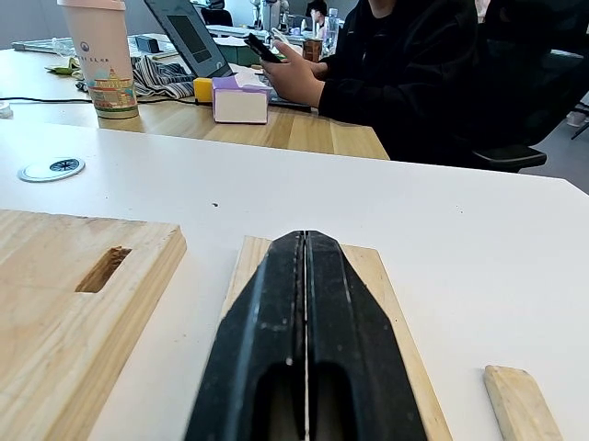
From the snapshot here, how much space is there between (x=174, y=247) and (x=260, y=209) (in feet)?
0.35

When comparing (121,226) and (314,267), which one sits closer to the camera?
(314,267)

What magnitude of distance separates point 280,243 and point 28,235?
0.670 feet

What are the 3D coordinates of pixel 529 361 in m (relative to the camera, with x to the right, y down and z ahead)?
(0.150, 0.085, 0.181)

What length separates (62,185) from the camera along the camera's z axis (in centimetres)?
28.6

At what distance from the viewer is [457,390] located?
0.526 feet

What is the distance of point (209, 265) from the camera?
8.47 inches

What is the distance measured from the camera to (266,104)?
0.55 m

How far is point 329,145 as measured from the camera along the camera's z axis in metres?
0.51

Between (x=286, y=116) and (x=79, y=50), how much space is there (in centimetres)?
36.9

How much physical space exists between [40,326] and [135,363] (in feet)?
0.16

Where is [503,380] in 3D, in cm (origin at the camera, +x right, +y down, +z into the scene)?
(11.5, 8.5, 15.7)

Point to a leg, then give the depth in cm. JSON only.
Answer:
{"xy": [371, 267], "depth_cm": 21.4}

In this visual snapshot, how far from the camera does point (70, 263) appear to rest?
172 millimetres

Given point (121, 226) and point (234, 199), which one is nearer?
point (121, 226)

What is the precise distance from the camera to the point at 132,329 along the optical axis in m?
0.16

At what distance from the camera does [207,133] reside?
0.49 metres

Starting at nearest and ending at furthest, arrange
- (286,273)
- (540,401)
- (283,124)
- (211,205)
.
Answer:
(286,273) → (540,401) → (211,205) → (283,124)
